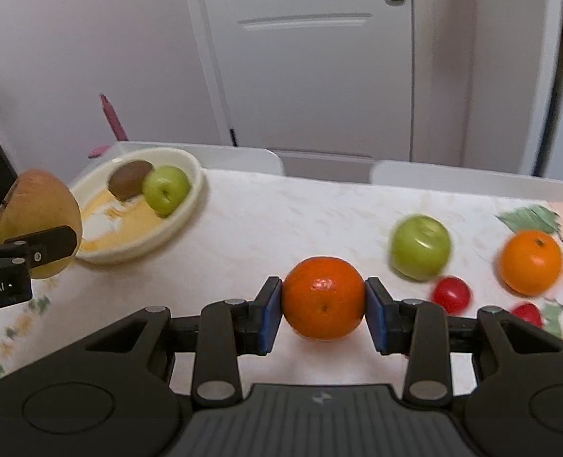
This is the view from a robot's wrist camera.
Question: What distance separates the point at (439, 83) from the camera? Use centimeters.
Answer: about 105.1 centimeters

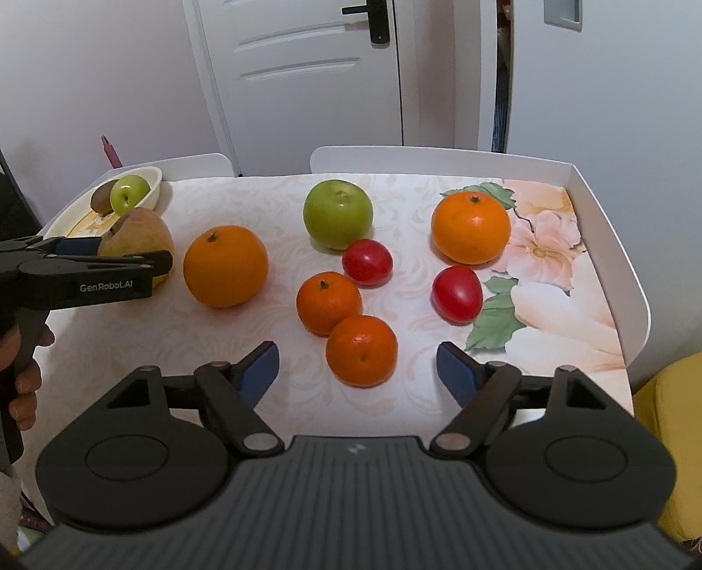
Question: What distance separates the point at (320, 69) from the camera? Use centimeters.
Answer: about 102.4 centimeters

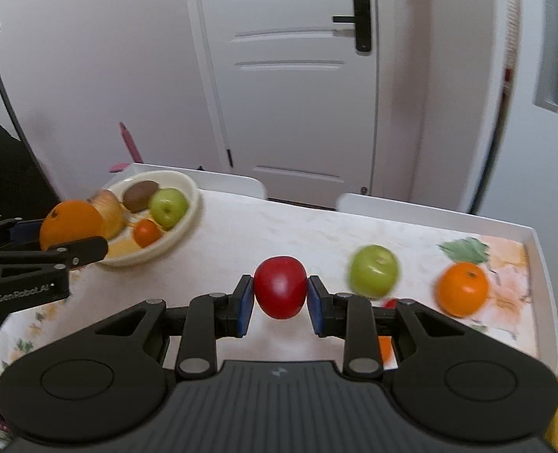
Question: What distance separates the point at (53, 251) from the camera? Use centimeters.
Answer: about 13.7 centimeters

